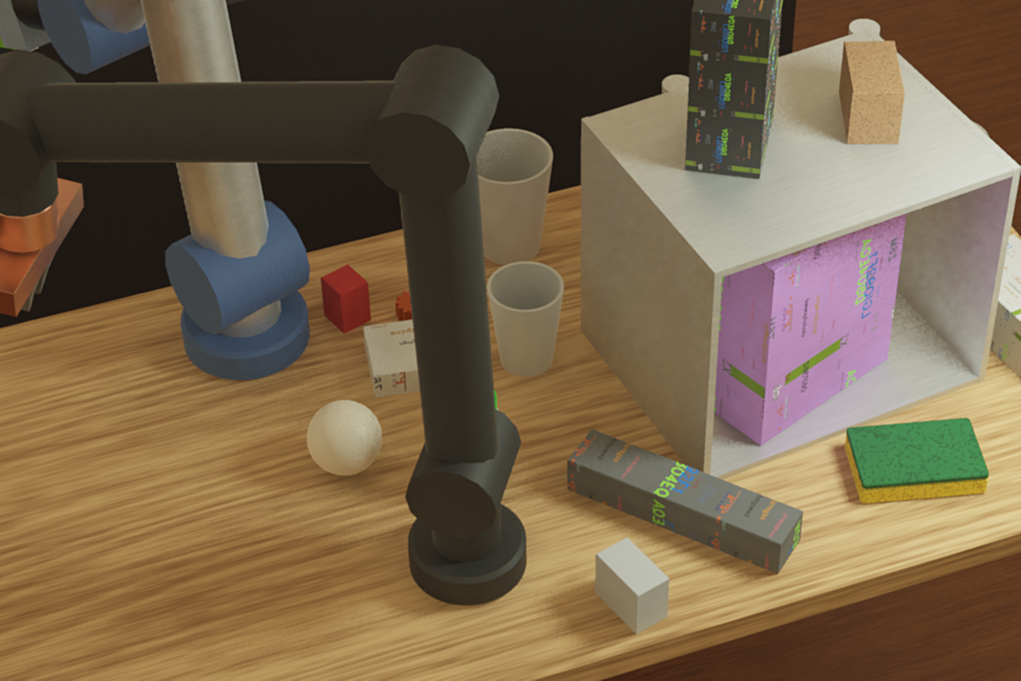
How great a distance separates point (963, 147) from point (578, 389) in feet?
1.368

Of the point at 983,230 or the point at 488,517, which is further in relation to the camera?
the point at 983,230

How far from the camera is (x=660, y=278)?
1.937 m

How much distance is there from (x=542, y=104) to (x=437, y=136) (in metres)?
1.053

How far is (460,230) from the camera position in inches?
65.21

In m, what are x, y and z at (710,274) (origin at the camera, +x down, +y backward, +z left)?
(-0.054, -1.839, -0.163)

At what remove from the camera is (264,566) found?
1.939m

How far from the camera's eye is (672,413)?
200.9 centimetres

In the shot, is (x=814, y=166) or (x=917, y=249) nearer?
(x=814, y=166)

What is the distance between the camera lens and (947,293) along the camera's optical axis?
2.091 metres

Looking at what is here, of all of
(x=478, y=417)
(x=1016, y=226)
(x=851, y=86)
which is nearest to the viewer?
(x=478, y=417)

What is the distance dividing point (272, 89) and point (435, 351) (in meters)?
0.243

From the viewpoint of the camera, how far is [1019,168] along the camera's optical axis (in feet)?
6.311

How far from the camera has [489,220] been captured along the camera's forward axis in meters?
2.186

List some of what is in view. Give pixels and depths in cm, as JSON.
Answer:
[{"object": "cup", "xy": [513, 194], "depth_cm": 215.2}, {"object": "block", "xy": [345, 298], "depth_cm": 212.9}]

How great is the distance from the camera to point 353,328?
215.9 centimetres

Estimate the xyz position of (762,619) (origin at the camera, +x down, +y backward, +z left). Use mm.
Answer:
(235, -1902, -212)

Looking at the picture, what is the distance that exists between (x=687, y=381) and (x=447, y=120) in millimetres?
469
